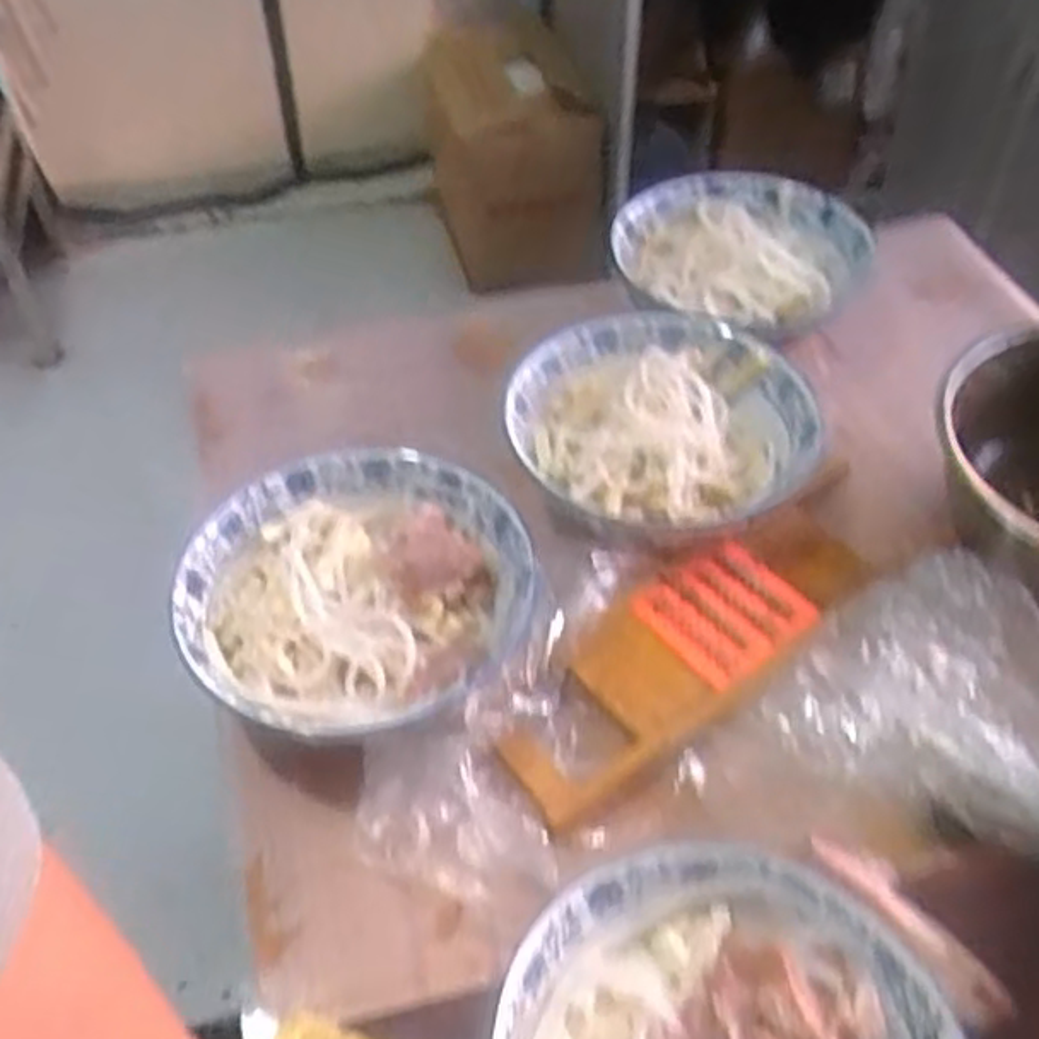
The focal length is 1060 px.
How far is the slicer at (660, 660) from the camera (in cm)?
66.0
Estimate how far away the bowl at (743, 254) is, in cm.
88.3
